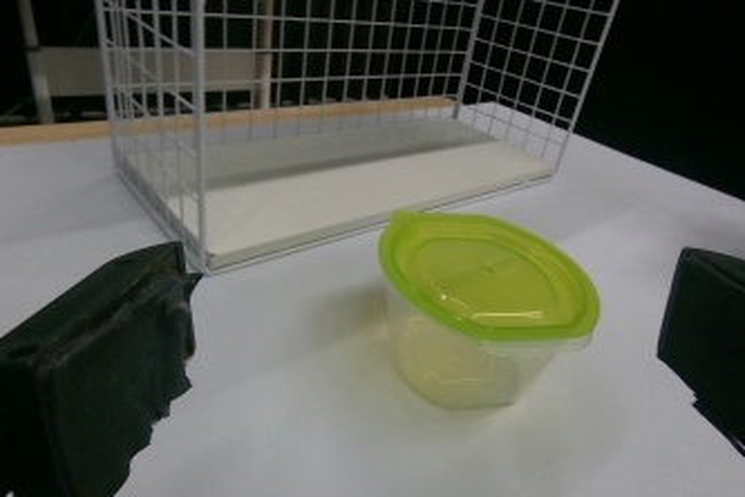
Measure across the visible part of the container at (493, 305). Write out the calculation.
Physical size ≈ 9.8 cm
Edges: (488, 218), (488, 404)
Size in pixels = 404 - 218 = 186 px
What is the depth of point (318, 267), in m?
0.317
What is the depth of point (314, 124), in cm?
54.1
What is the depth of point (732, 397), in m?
0.074
